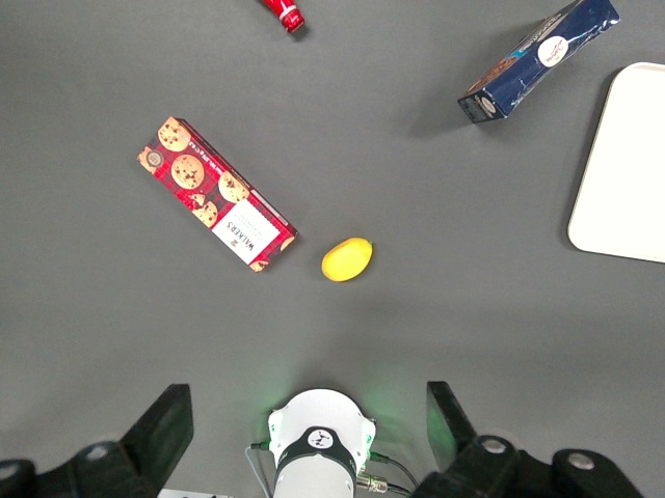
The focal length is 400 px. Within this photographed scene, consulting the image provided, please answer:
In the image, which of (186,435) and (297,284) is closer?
(186,435)

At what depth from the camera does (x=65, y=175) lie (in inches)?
22.24

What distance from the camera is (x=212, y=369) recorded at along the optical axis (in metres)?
0.669

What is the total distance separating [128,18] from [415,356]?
61.7 cm

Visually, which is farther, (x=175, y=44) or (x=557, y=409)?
(x=557, y=409)

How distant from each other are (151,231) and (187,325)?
16.0 cm

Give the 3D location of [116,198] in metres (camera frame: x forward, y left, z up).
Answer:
(0.577, 0.315, 0.080)

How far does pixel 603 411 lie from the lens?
659mm

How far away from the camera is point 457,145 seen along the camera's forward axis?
0.535 meters

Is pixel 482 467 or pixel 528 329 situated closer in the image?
pixel 482 467

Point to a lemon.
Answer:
(346, 258)

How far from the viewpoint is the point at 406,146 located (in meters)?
0.536

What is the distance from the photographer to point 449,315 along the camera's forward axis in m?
0.619

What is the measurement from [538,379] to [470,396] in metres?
0.112

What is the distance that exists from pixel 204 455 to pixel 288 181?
517 millimetres

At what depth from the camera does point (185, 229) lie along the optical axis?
593mm

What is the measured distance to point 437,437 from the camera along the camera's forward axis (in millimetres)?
137

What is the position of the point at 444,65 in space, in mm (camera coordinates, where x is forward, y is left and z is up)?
(503, -136, 237)
